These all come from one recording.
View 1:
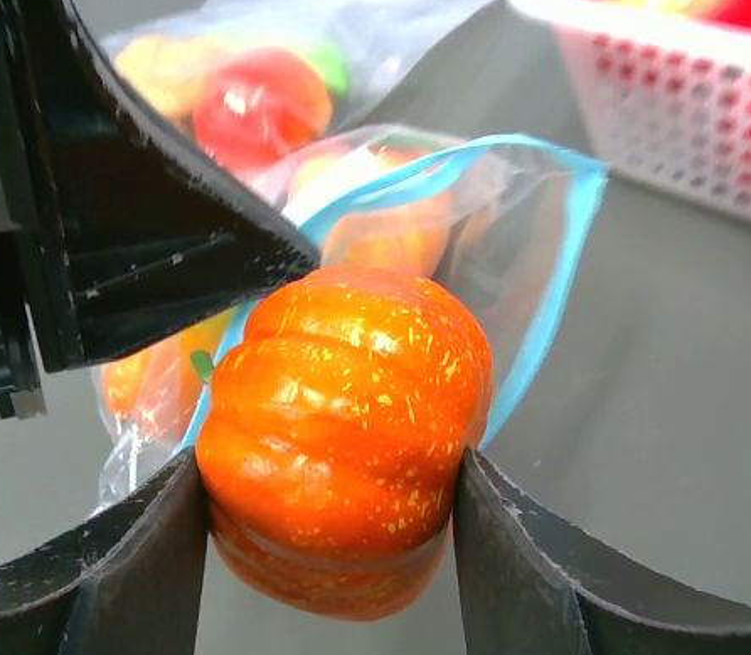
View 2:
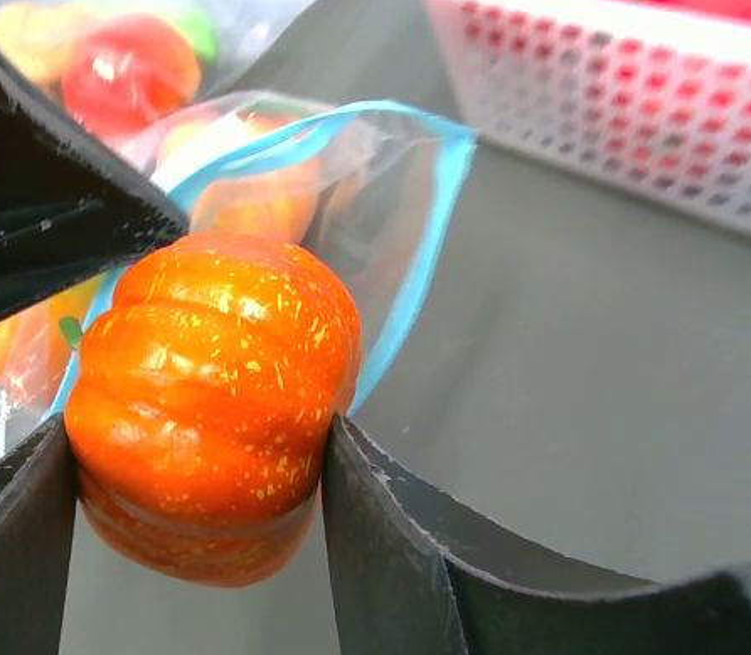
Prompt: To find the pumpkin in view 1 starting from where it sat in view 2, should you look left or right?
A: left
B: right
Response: B: right

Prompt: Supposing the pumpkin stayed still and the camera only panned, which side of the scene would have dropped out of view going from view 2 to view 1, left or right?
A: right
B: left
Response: A: right

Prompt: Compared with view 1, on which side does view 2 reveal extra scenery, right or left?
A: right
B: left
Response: A: right

